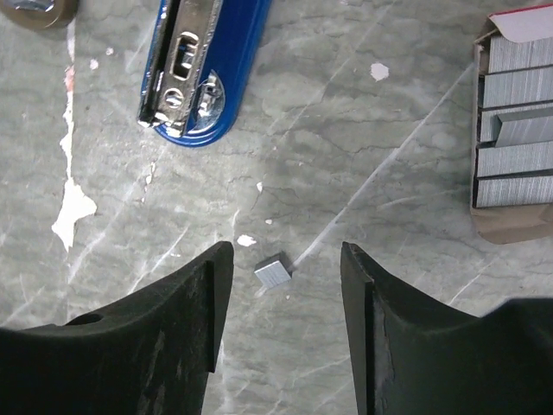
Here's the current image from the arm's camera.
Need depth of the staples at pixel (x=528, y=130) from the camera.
around 13.7 centimetres
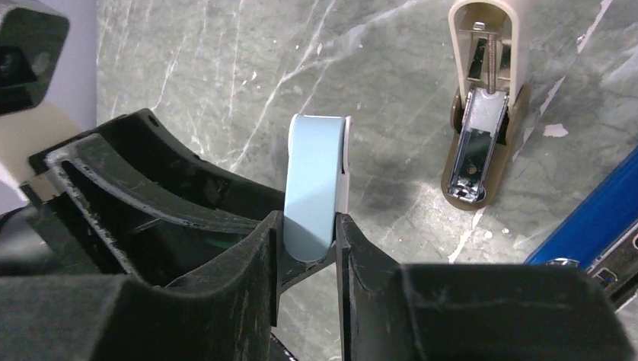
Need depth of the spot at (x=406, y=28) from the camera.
around 18.1 centimetres
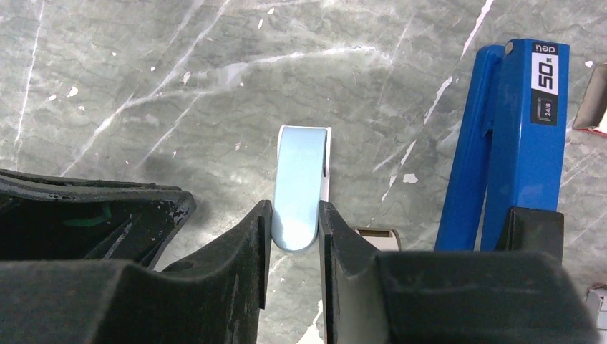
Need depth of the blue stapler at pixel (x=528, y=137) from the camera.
around 14.2 centimetres
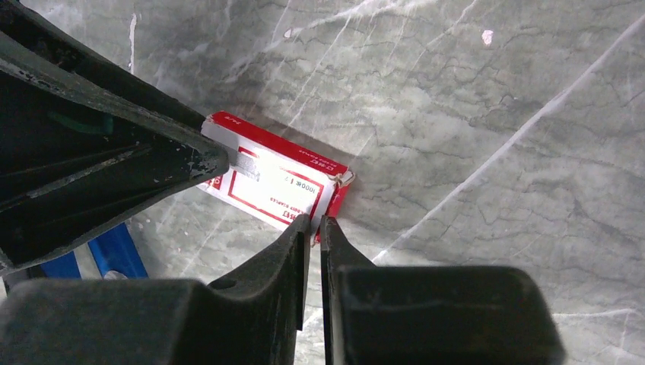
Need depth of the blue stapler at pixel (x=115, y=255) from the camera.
around 21.4 centimetres
